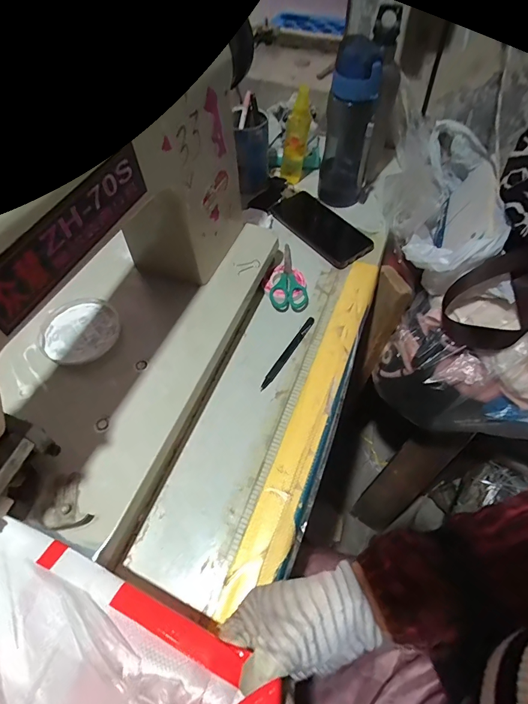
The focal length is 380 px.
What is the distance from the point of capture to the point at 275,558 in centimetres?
37.0

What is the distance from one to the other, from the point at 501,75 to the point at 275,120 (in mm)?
361

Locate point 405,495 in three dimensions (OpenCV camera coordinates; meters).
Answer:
(0.335, 0.339, 0.903)

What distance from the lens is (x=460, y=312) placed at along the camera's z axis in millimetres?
579

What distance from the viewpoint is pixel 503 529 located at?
28.6cm

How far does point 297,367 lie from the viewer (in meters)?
0.487

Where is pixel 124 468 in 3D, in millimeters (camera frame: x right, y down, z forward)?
(-135, 112, 370)

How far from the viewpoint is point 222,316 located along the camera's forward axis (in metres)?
0.473

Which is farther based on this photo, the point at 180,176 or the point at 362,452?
the point at 362,452

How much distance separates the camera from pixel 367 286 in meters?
0.552

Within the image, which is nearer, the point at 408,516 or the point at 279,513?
the point at 279,513

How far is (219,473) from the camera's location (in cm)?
41.9

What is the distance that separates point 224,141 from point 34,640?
0.490m

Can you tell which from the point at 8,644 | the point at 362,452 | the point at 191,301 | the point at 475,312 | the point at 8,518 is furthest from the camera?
the point at 362,452

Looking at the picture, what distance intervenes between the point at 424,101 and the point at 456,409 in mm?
536

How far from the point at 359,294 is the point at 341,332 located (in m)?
0.070

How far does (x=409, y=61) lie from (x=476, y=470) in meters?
0.787

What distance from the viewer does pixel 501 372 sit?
21.55 inches

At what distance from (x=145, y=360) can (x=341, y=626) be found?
314 mm

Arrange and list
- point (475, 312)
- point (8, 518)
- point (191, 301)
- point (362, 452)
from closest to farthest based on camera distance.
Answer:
1. point (8, 518)
2. point (191, 301)
3. point (475, 312)
4. point (362, 452)

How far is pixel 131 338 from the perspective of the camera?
0.450 metres

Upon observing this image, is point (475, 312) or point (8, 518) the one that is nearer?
point (8, 518)

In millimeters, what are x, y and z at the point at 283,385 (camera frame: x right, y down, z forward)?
(24, 42, 471)
